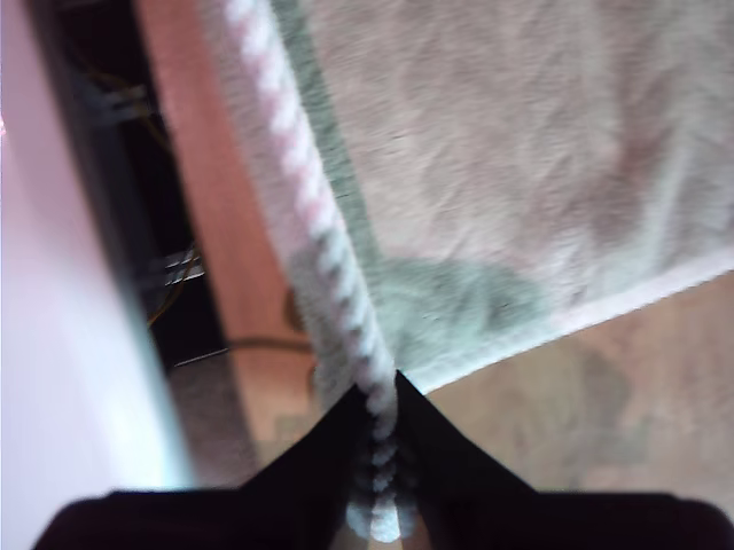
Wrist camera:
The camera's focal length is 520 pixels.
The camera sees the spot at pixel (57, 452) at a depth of 0.184 m.
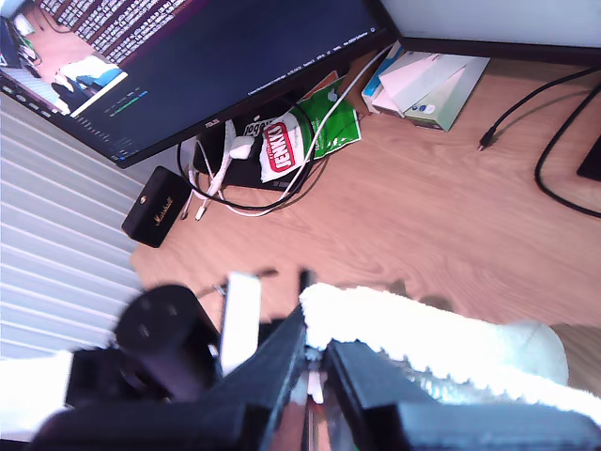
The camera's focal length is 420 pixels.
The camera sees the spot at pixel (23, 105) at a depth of 0.779 m.
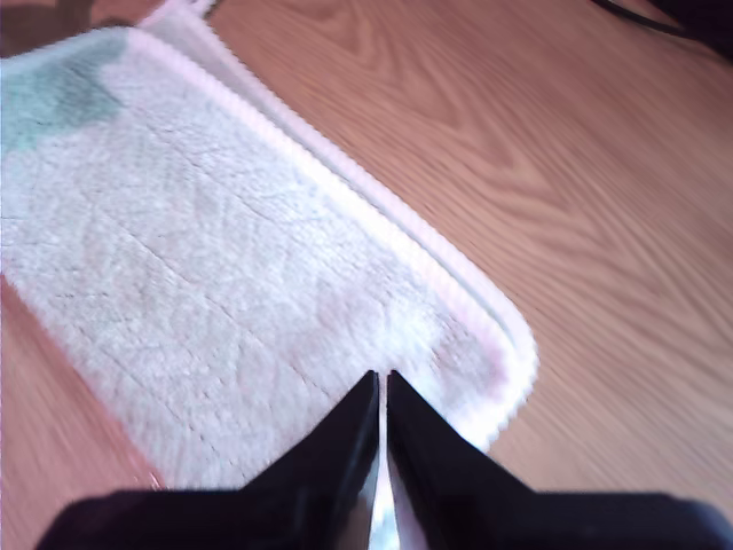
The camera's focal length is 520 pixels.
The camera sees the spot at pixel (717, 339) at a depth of 0.228 m.
